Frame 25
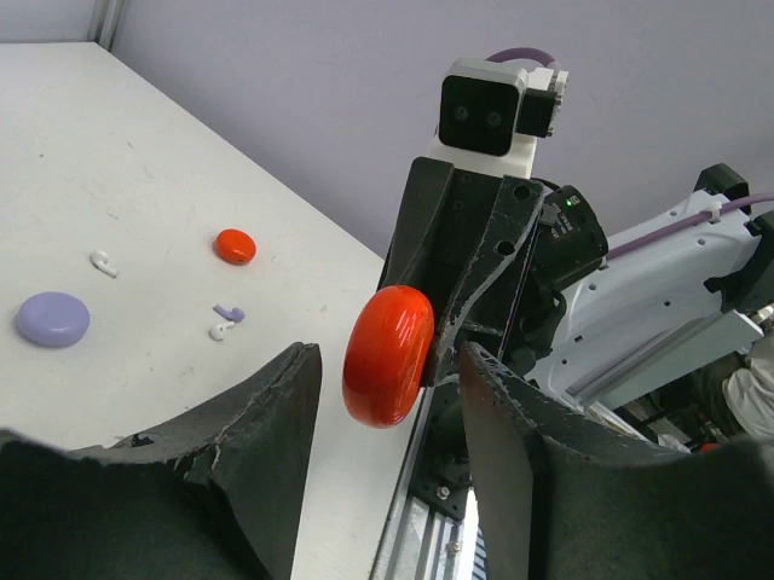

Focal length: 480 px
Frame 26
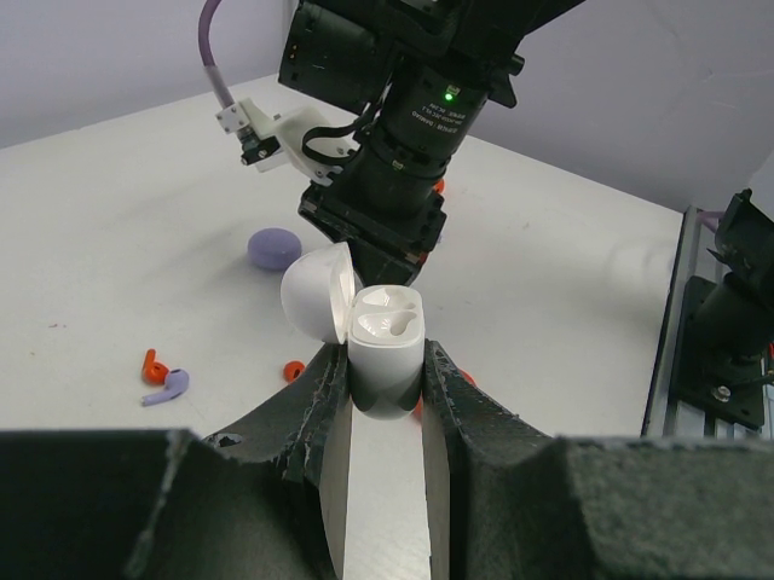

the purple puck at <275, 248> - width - 0.05 m
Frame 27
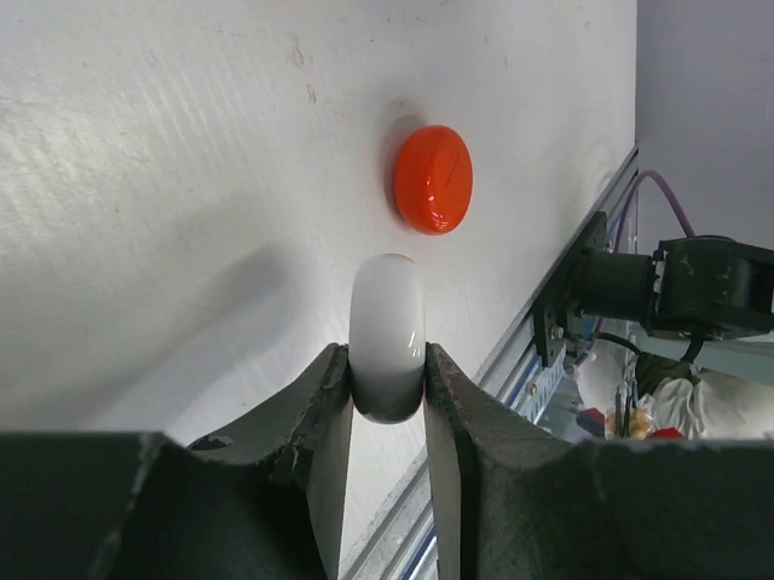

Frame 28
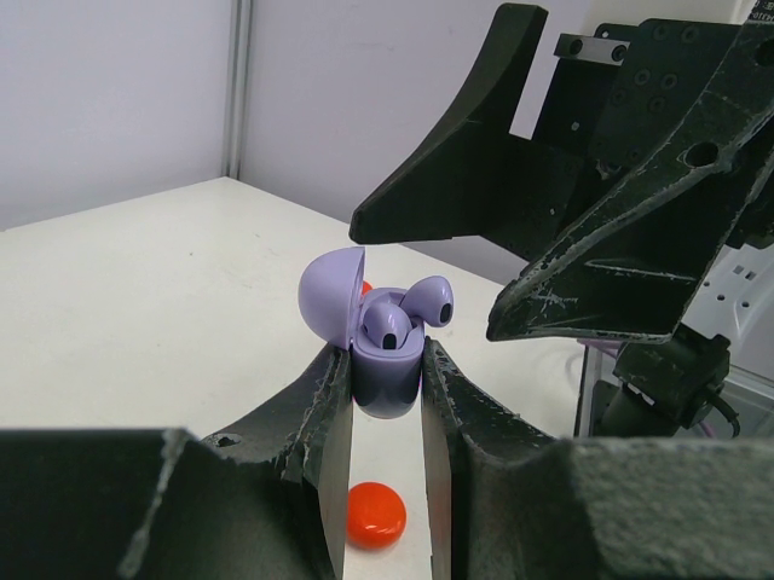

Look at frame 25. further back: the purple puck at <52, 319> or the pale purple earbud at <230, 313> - the pale purple earbud
